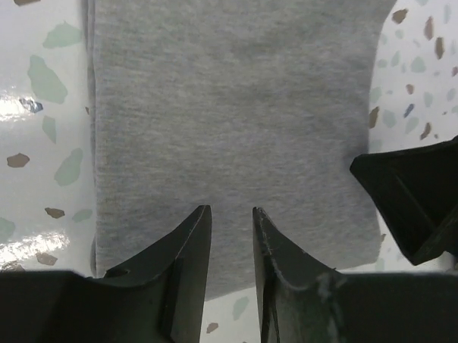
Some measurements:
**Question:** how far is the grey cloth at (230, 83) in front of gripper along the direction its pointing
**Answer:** 8.8 centimetres

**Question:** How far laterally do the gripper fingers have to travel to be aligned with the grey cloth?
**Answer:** Left: 0.3 centimetres

